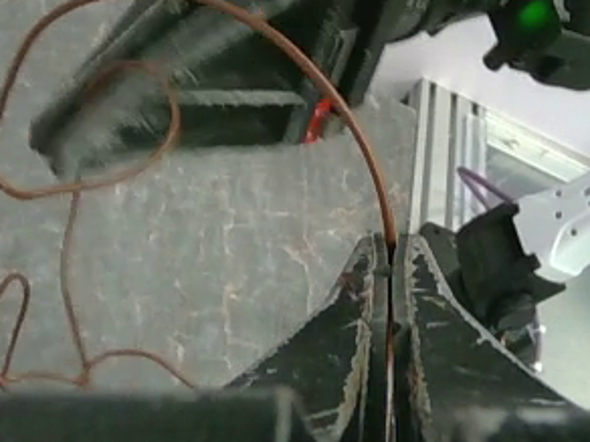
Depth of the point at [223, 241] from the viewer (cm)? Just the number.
67.8
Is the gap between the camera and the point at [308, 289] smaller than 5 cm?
No
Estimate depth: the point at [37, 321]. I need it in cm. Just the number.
58.0
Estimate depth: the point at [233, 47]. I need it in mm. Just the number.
246
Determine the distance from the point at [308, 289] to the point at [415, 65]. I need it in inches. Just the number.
32.2
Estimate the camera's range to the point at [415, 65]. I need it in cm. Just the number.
89.5
